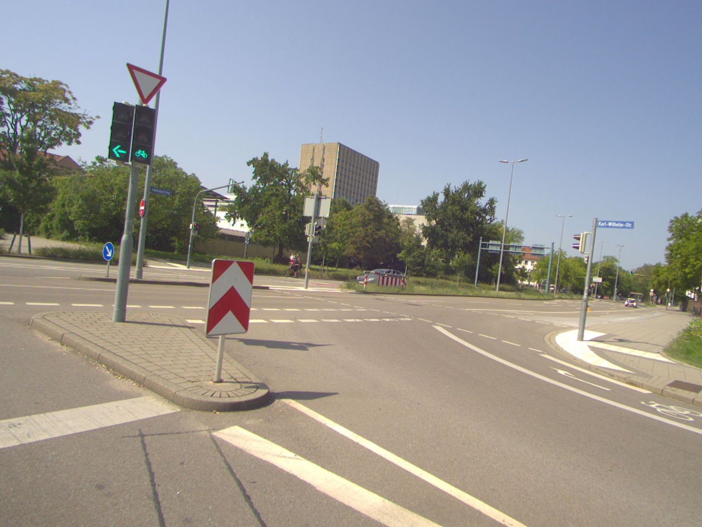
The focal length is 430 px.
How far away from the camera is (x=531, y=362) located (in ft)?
28.9

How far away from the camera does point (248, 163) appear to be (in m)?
50.7

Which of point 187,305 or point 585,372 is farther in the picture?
point 187,305

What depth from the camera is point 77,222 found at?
33.5 metres

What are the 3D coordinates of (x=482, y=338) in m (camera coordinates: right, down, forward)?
(3.44, 1.87, 11.04)

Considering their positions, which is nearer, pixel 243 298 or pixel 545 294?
pixel 243 298

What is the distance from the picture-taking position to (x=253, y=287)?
492cm

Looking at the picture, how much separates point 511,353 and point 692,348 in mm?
5892

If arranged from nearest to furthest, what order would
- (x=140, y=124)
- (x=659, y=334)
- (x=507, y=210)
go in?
(x=140, y=124) < (x=659, y=334) < (x=507, y=210)

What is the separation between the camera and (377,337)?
30.4 ft

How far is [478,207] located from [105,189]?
197ft

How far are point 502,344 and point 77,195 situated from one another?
35228mm

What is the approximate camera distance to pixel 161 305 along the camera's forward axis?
32.6 feet

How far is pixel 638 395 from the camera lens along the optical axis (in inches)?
284

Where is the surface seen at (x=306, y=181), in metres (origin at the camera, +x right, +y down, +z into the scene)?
(-4.93, -8.96, 50.13)

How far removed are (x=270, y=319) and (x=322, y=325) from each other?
3.77 ft

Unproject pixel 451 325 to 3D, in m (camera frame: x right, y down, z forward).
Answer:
(2.95, 1.74, 12.44)

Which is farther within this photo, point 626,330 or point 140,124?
point 626,330

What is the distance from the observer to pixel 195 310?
9.66 m

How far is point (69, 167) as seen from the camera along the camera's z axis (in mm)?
55116

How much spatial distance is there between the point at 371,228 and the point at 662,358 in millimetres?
53768

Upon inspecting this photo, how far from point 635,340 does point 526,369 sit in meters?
8.18

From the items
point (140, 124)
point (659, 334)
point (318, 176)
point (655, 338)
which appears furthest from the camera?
point (318, 176)
